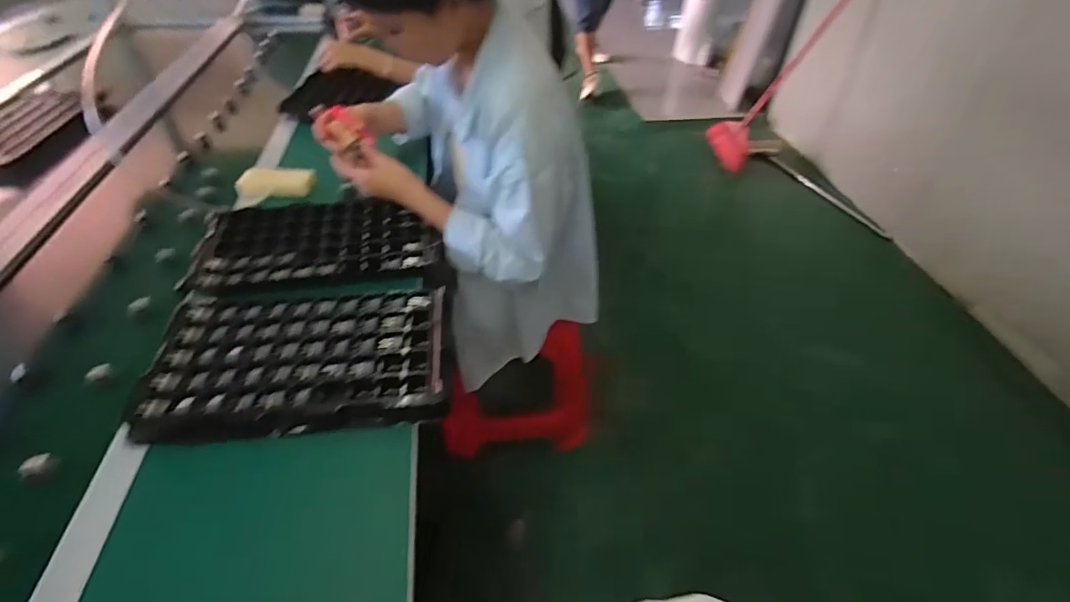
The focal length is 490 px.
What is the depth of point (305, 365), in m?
0.608
